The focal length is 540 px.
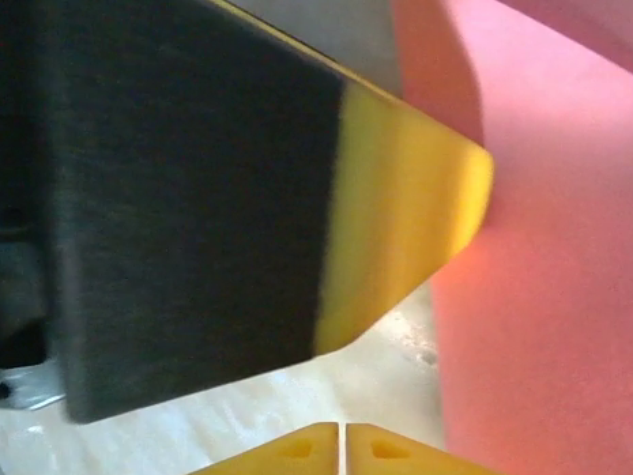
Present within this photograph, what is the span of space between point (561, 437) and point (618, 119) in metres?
0.054

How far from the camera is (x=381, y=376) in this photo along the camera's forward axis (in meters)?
0.113

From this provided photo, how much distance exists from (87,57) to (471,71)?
6.4cm

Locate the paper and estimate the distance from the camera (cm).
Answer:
[613,325], 8.2 cm

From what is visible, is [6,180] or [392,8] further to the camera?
[392,8]

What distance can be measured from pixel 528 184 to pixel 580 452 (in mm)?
46

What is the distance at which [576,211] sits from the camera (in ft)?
0.277

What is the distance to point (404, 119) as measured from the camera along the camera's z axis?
0.213ft

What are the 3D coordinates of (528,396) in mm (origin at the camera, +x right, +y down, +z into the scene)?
(38, 28, 92)

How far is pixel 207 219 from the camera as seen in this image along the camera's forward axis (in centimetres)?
6.1

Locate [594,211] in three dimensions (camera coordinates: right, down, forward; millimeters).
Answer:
(44, -4, 83)

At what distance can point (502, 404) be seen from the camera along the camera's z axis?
0.096 meters

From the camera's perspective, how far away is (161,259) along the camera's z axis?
0.203ft

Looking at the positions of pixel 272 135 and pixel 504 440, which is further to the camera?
pixel 504 440

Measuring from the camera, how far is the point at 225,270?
0.064 meters

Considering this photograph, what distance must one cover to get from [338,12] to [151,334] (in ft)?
0.254

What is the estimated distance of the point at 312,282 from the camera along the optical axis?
0.219 feet

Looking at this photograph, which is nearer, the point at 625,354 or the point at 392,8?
the point at 625,354
